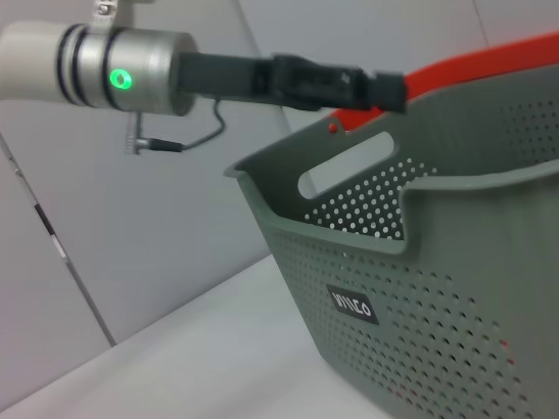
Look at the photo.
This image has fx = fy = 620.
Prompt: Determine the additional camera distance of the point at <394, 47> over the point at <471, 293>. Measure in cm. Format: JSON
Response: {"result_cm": 39.5}

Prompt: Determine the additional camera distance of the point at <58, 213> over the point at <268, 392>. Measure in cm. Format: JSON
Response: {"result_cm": 25.4}

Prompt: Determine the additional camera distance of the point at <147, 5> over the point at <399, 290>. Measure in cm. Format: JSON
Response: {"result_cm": 49.7}

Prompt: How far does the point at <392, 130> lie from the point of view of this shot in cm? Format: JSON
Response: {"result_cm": 61.3}

